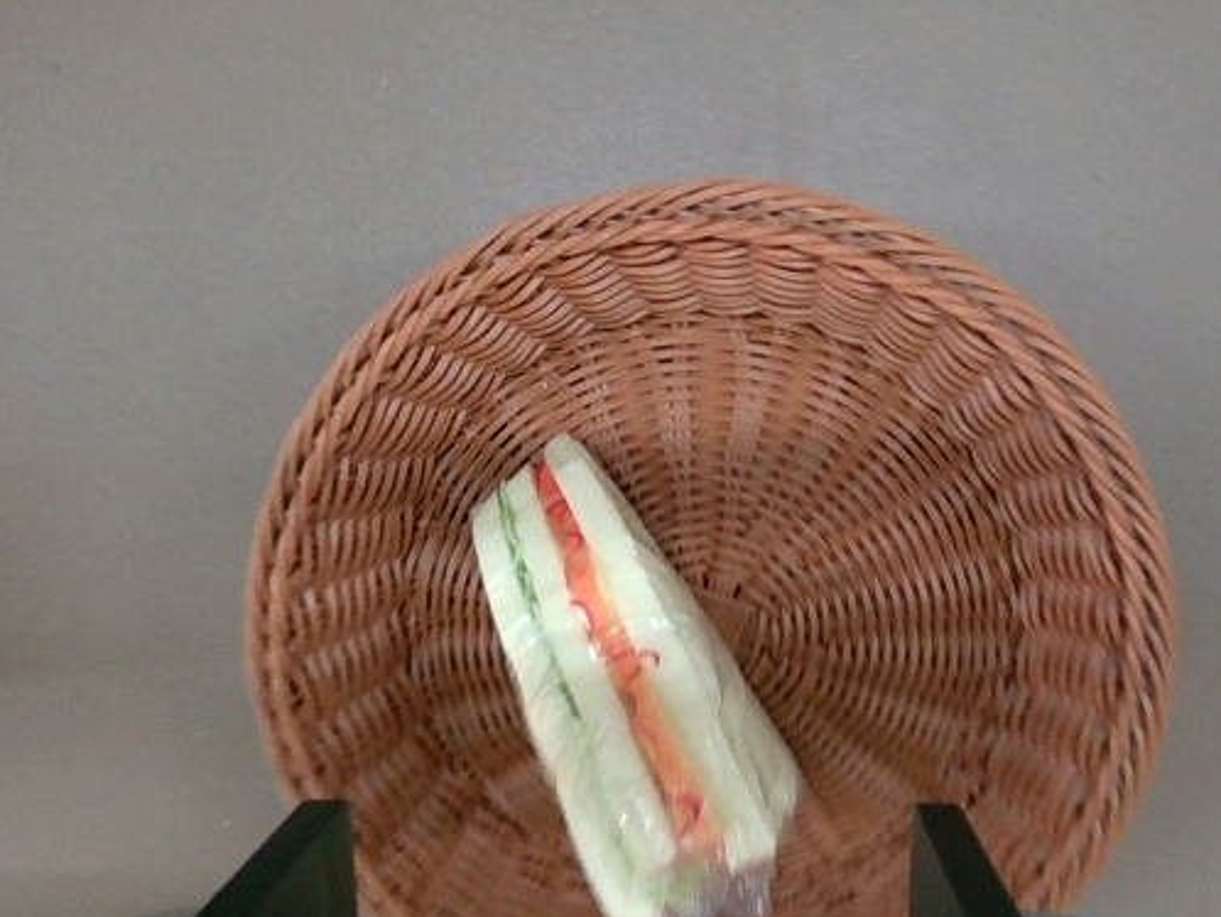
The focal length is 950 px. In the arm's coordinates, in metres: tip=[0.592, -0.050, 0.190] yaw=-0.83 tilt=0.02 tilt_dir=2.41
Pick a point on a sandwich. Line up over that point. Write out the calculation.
Sandwich: at (633, 709)
Spot straight below the gripper: (673, 640)
Gap right in the image ≈ -0.011 m
Gap up in the image ≈ -0.016 m
Image right, in the arm's axes = (cos(yaw), sin(yaw)) = (cos(-0.83), sin(-0.83)) = (0.675, -0.738)
Image up, in the arm's axes = (-sin(yaw), cos(yaw)) = (0.738, 0.675)
Move = gap right · image right + gap up · image up = -0.011 · (0.675, -0.738) + (-0.016) · (0.738, 0.675) = (-0.019, -0.003) m
Goal = tip + move = (0.592, -0.050) + (-0.019, -0.003) = (0.573, -0.053) m
Distance to move = √((-0.019)² + (-0.003)²) = 0.019 m
Lined up before the move (within 0.02 m)? 0.019 < 0.02, so yes
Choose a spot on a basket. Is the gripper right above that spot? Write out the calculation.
Basket: at (947, 425)
Spot straight below the gripper: (673, 640)
Gap right in the image ≈ 0.090 m
Gap up in the image ≈ 0.053 m
Image right, in the arm's axes = (cos(yaw), sin(yaw)) = (cos(-0.83), sin(-0.83)) = (0.675, -0.738)
Image up, in the arm's axes = (-sin(yaw), cos(yaw)) = (0.738, 0.675)
Move = gap right · image right + gap up · image up = 0.090 · (0.675, -0.738) + 0.053 · (0.738, 0.675) = (0.100, -0.031) m
Goal = tip + move = (0.592, -0.050) + (0.100, -0.031) = (0.692, -0.081) m
Distance to move = √(0.100² + (-0.031)²) = 0.105 m
Lined up (within 0.02 m)? 0.105 ≥ 0.02, so no
